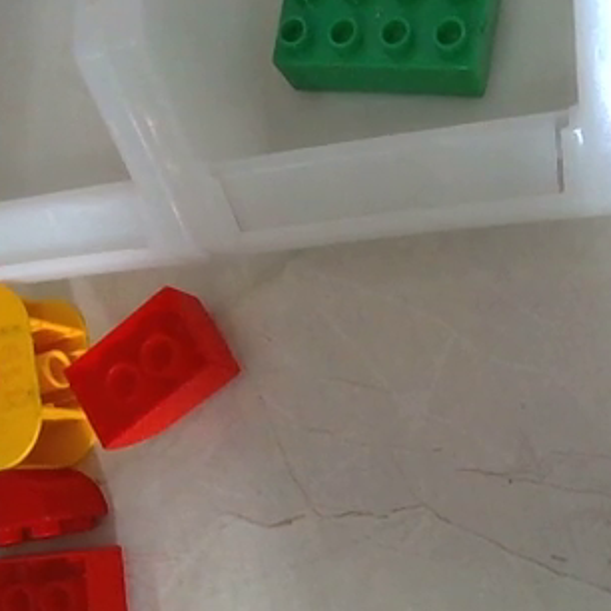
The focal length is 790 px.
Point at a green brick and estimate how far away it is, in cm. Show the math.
Location: (400, 26)
Endpoints: (278, 28), (494, 28)
Apparent size = 494 - 278 = 216 px
Actual size ≈ 6.5 cm
Depth = focal length * actual size / apparent size = 790 * 6.5 / 216 = 23.8 cm
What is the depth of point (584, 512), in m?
0.23
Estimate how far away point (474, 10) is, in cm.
22.1
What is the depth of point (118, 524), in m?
0.28
